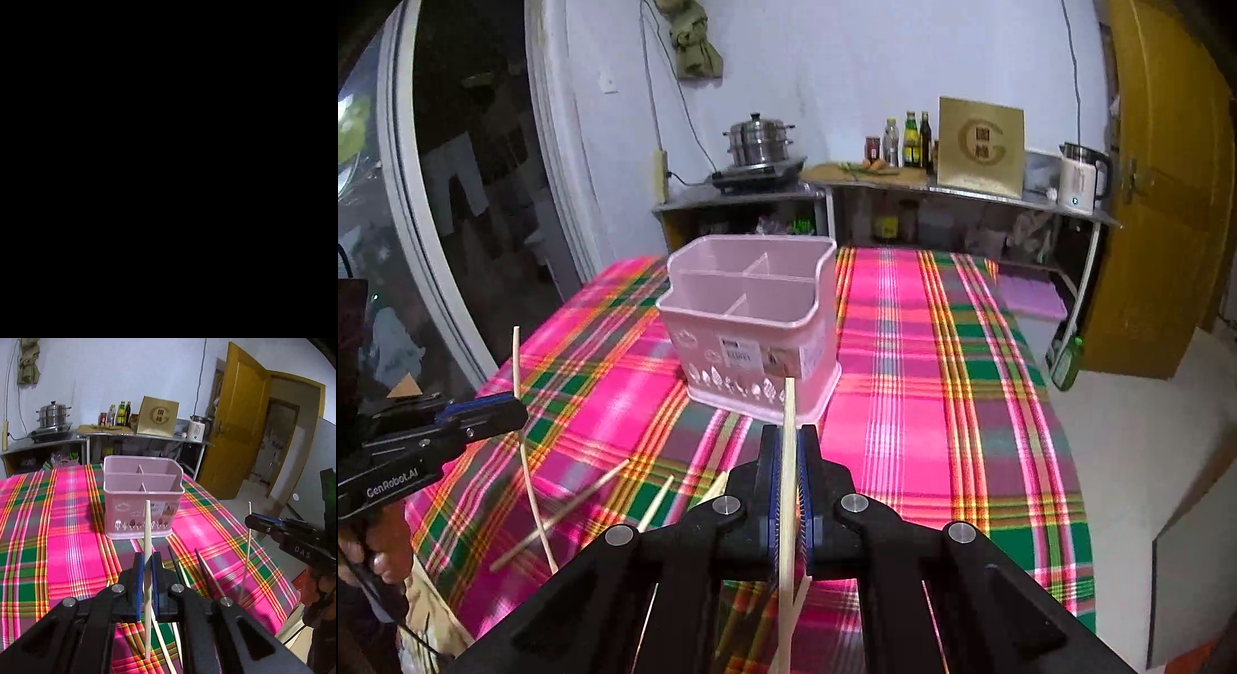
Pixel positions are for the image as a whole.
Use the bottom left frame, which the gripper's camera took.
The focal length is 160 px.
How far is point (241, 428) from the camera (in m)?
1.324
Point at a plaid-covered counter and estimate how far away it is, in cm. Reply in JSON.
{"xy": [19, 544], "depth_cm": 25.4}
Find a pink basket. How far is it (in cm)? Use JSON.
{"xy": [123, 495], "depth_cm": 26.0}
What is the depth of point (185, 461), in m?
1.648
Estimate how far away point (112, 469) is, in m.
0.314
